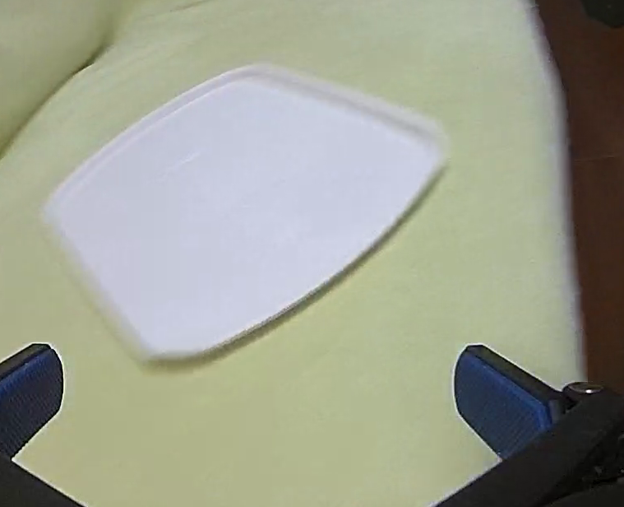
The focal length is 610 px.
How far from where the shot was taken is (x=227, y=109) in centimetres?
51.2

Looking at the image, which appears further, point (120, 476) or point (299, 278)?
point (299, 278)

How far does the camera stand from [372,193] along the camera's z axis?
37.6 cm

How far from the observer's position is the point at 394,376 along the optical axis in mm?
286

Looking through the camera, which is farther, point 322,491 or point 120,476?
point 120,476

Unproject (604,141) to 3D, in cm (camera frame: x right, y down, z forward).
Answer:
(52.5, -18.8, 100.2)

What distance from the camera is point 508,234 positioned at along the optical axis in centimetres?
33.6

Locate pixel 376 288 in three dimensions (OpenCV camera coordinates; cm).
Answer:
(3.5, 1.9, 32.8)

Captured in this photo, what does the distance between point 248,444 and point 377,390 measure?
0.214ft

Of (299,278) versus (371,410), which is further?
(299,278)

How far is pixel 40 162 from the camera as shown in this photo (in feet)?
1.95

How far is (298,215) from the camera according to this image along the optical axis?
38.2cm

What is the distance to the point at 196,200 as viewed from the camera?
1.407 ft

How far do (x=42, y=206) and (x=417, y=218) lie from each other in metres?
0.34

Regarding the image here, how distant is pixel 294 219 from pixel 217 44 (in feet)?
1.22

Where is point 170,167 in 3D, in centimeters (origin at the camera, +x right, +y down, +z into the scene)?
(-11.0, -6.7, 47.0)

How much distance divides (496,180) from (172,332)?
0.22 m

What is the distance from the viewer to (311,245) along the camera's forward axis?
0.36m

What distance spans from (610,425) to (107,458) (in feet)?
0.91

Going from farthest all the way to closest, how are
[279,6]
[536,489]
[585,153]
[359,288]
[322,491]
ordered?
[585,153], [279,6], [359,288], [322,491], [536,489]

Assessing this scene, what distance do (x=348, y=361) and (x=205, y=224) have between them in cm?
15.7

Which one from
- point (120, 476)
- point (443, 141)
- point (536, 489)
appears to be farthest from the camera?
point (443, 141)

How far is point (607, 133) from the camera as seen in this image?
1.01 metres
